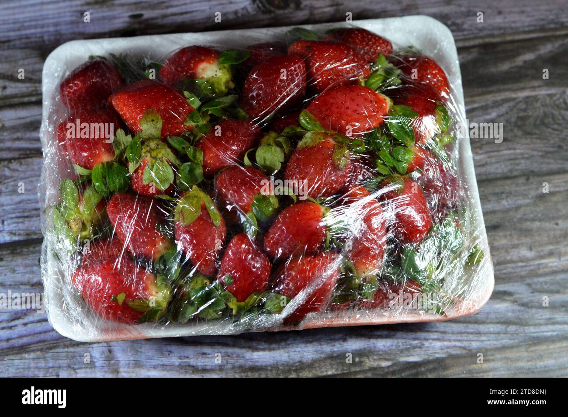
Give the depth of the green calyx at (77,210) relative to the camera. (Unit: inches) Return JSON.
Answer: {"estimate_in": 15.3}
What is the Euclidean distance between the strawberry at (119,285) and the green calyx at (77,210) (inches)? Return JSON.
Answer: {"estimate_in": 1.6}
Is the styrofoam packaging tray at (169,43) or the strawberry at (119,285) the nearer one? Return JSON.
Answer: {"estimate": "strawberry"}
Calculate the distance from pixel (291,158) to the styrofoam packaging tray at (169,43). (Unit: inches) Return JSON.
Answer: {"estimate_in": 4.9}
